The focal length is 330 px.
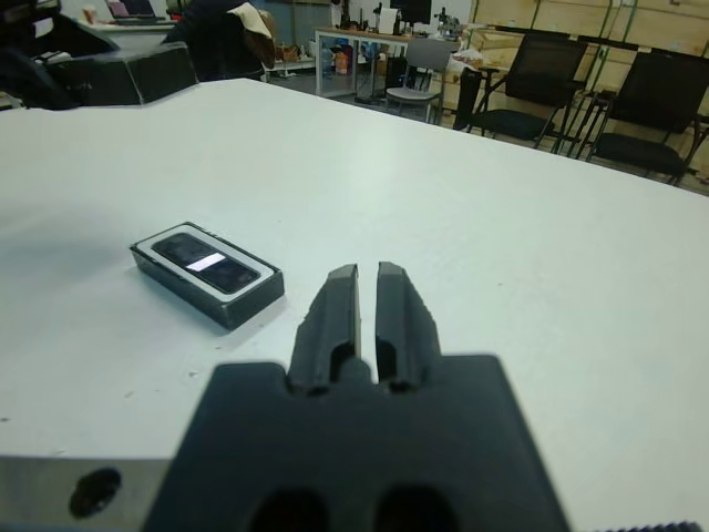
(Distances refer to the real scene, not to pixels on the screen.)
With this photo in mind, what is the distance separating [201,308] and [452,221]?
10.04 inches

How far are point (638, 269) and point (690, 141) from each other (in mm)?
2672

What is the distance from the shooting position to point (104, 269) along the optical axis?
9.78 inches

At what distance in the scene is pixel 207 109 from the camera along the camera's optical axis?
0.629 meters

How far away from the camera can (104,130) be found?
19.83 inches

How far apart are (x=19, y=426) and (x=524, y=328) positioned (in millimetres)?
297

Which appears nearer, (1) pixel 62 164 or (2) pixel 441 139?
(1) pixel 62 164

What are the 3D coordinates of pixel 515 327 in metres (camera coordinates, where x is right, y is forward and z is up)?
(0.107, 0.236, -0.031)

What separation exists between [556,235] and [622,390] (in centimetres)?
18.8

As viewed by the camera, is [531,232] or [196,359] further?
[531,232]

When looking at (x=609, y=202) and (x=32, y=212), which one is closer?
(x=32, y=212)

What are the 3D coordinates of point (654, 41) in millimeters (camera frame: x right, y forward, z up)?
(2015, 2194, 1698)

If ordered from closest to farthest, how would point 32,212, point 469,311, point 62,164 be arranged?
1. point 469,311
2. point 32,212
3. point 62,164

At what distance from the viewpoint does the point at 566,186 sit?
44.5 centimetres

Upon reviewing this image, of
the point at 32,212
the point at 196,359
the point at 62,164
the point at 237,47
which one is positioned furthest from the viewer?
the point at 237,47

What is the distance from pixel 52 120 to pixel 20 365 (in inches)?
22.95

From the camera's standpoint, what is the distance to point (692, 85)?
5.936 feet

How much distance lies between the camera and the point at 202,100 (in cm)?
68.1

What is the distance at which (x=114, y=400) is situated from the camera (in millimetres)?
169

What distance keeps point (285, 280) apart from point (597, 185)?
0.454 meters

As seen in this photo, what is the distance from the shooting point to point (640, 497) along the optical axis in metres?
0.153

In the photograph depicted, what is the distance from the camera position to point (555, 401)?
0.191 m

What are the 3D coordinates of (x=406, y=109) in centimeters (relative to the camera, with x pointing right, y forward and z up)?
(36.0, 295.0, 157.4)
